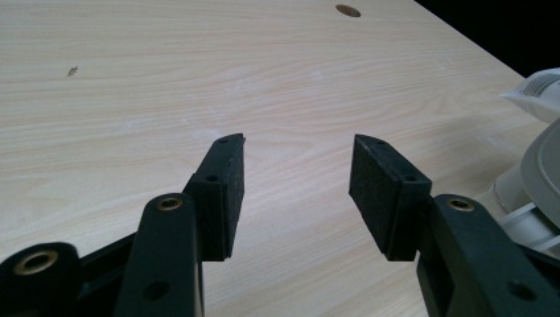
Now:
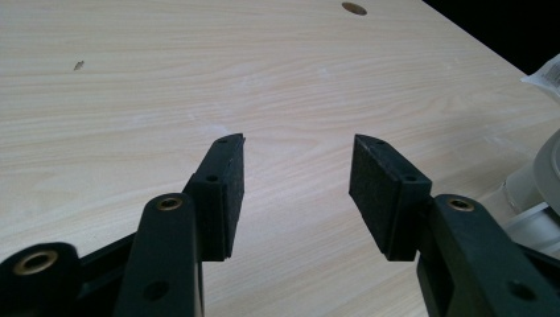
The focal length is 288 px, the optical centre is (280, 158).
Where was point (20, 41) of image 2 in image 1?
[14, 48]
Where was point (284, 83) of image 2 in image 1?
[278, 87]
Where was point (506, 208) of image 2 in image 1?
[497, 208]
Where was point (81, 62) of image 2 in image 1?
[74, 68]
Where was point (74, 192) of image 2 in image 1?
[68, 198]
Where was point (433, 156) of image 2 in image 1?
[427, 157]
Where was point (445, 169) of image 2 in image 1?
[439, 170]
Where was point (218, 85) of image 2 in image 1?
[212, 89]
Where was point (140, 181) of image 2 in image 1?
[134, 186]
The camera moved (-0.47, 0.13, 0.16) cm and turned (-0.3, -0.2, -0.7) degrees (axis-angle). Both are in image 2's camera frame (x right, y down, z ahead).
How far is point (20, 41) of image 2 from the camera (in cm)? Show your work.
In image 1: (14, 48)
Lens distortion: small
Corrected for the turn = (14, 48) rotated by (0.3, 0.2, 0.7) degrees = (17, 43)
Disparity in x = 17 - 20 = -3 px, too small to triangulate
Depth by eye ≈ 26.8 cm
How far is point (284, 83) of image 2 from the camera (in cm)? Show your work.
In image 1: (278, 87)
Lens distortion: small
Corrected for the turn = (278, 87) rotated by (0.3, 0.2, 0.7) degrees = (280, 85)
Disparity in x = 280 - 284 = -4 px, too small to triangulate
Depth by eye ≈ 32.5 cm
